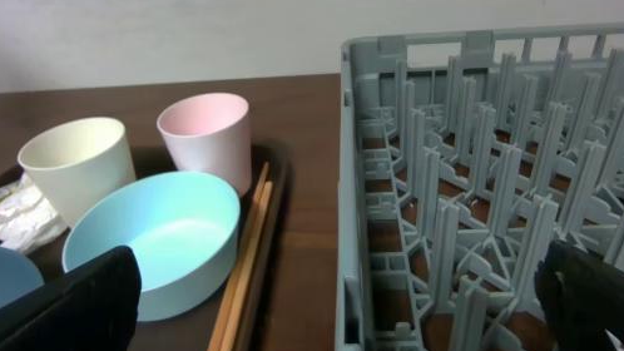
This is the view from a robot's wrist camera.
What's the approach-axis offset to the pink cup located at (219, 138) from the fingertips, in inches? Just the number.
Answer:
8.7
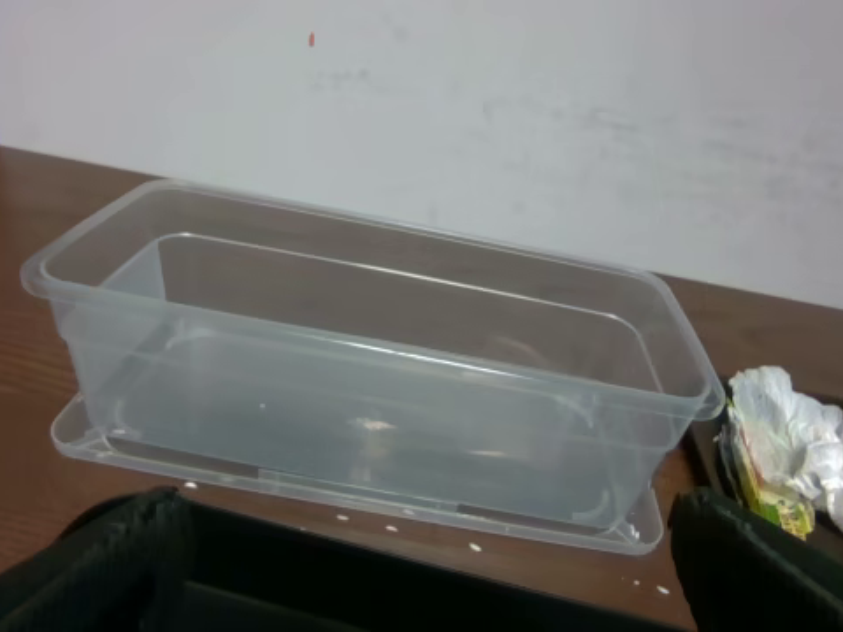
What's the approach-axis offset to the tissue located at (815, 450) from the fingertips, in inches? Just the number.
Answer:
7.9
